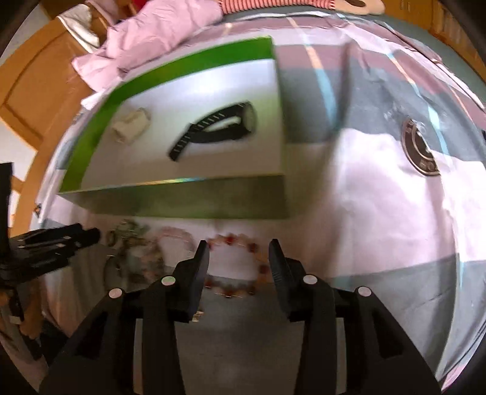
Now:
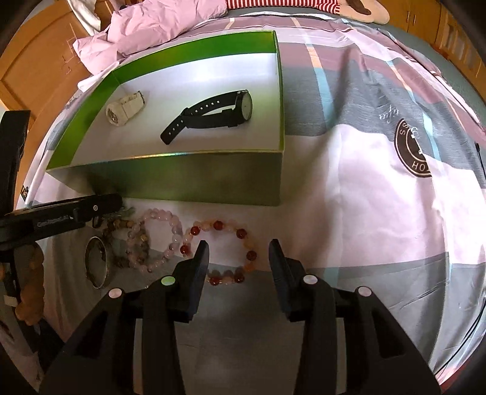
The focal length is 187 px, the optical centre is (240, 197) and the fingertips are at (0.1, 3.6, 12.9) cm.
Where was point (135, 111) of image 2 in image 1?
[141, 129]
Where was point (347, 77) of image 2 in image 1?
[349, 76]
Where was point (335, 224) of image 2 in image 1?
[344, 232]
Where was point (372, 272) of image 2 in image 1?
[382, 277]
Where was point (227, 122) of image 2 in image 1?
[232, 135]
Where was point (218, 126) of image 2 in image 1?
[223, 139]
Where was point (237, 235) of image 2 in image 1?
[249, 250]
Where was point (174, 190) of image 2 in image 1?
[185, 208]
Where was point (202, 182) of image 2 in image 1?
[211, 199]
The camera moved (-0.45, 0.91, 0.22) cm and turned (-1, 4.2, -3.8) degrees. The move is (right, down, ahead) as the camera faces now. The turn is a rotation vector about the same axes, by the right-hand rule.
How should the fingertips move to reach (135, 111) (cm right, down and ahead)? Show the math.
In image 1: (141, 129)
Lens distortion: too large to triangulate
Depth by eye: about 22.6 cm
Right of the camera: about -15.6 cm
Down from the camera: about -12.7 cm
Offset = (right, down, depth) - fingertips = (-15.6, -12.7, 22.6) - (0.1, 3.6, 12.9) = (-15.7, -16.3, 9.7) cm
Between the fingers? no
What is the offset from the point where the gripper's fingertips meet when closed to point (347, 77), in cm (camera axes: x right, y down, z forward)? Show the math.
In image 1: (349, 76)
Lens distortion: too large to triangulate
Depth by eye: about 17.9 cm
Right of the camera: about 14.2 cm
Down from the camera: about -15.8 cm
Offset = (right, down, depth) - fingertips = (14.2, -15.8, 17.9) - (0.1, 3.6, 12.9) = (14.1, -19.4, 5.0) cm
Between the fingers? no
